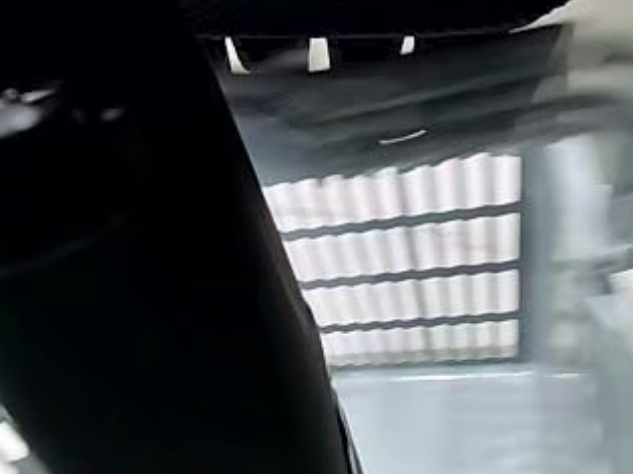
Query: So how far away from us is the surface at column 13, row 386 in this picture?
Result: 63 millimetres
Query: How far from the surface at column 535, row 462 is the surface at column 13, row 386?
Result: 361 millimetres
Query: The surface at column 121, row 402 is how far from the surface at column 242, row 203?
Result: 25 millimetres
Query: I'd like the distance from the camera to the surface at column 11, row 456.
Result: 285 millimetres
